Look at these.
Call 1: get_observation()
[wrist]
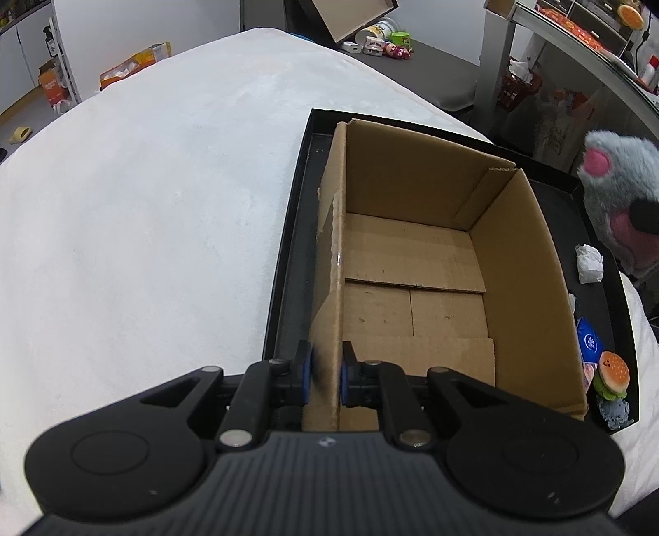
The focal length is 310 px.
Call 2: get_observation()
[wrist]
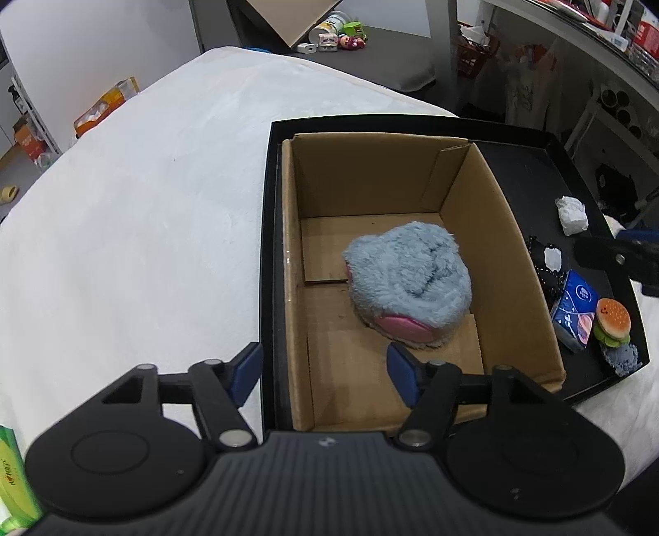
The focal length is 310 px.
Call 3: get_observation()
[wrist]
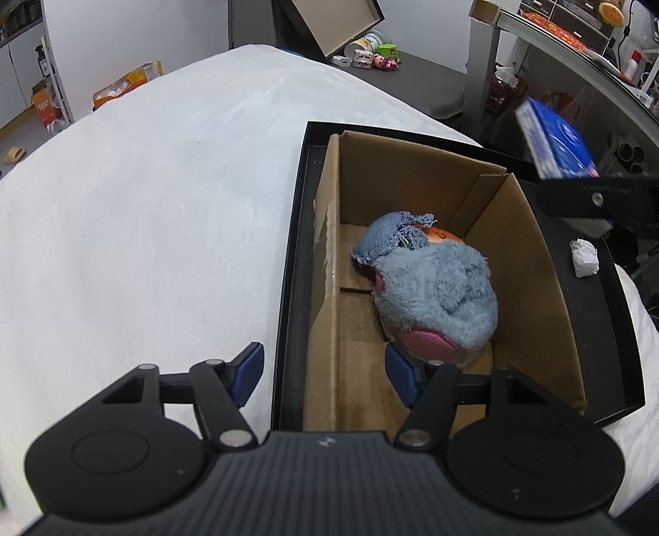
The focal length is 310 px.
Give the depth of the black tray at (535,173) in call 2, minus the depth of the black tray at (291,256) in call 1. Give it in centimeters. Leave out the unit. 8.0
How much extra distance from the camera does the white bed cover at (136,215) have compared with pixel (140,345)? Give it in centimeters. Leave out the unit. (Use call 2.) 7.2
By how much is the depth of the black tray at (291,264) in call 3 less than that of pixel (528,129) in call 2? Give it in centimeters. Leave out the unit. 9.0
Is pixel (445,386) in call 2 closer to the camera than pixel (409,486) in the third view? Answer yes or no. no
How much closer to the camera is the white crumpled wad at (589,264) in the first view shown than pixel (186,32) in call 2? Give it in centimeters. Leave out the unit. 79.4
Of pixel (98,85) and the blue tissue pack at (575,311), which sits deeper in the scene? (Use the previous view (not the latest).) pixel (98,85)
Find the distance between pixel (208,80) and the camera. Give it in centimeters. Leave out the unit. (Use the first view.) 38.8
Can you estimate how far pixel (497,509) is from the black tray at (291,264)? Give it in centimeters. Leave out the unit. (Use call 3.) 21.7
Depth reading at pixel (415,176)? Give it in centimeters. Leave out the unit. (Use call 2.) 24.1
